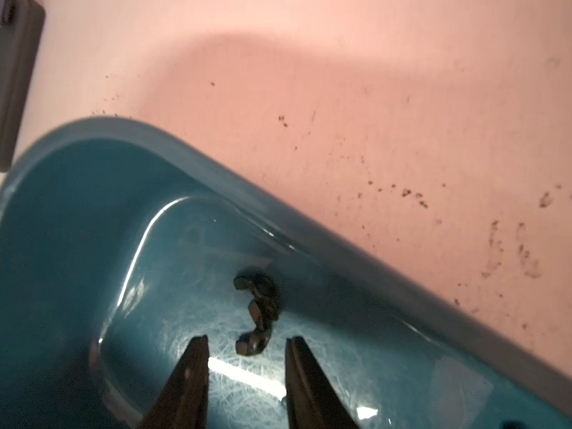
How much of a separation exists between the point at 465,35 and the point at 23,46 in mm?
251

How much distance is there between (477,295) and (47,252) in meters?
0.187

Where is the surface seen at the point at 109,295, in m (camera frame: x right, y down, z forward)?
(-0.107, 0.046, 0.131)

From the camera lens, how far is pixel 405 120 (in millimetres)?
114

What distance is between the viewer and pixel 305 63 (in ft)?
0.387

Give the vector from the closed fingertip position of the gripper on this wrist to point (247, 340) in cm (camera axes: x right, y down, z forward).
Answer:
(-0.7, 1.0, 2.8)

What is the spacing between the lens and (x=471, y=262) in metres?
0.113

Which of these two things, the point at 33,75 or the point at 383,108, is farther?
the point at 33,75

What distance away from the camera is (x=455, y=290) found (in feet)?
0.373

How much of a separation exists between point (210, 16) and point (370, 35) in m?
0.081

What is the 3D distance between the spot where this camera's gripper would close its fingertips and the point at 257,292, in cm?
2.8

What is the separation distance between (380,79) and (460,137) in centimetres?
4.1

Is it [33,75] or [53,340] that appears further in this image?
[33,75]

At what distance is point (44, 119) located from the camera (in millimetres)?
137

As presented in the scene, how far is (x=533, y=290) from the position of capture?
0.364 ft

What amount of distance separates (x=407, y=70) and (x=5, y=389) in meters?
0.227

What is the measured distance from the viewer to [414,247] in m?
0.115

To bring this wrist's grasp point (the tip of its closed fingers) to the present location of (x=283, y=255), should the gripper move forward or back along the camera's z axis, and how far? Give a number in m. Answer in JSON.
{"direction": "forward", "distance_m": 0.026}

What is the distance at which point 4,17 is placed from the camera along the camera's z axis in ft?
0.407

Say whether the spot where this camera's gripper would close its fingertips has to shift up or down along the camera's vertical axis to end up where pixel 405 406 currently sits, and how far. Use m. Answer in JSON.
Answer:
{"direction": "down", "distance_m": 0.030}

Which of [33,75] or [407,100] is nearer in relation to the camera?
[407,100]

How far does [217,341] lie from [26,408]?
0.097 m

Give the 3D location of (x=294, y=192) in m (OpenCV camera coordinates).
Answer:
(0.003, -0.010, 0.120)

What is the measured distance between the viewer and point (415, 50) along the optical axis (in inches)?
4.47

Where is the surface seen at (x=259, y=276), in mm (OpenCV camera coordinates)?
(-15, 30, 122)
